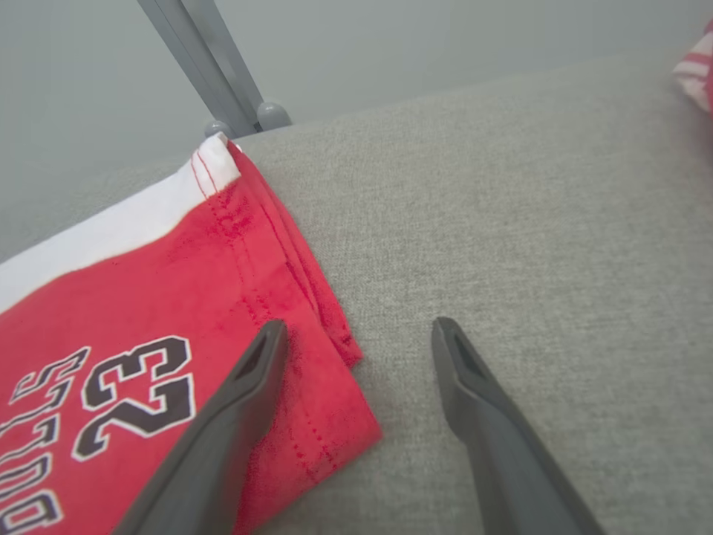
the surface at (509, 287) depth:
5 inches.
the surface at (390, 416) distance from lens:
4 inches.
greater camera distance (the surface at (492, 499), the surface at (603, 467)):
The surface at (603, 467).
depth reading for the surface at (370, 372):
5 inches.
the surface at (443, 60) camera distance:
17 inches.
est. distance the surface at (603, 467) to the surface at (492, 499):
2 inches.
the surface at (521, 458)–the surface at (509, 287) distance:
3 inches.
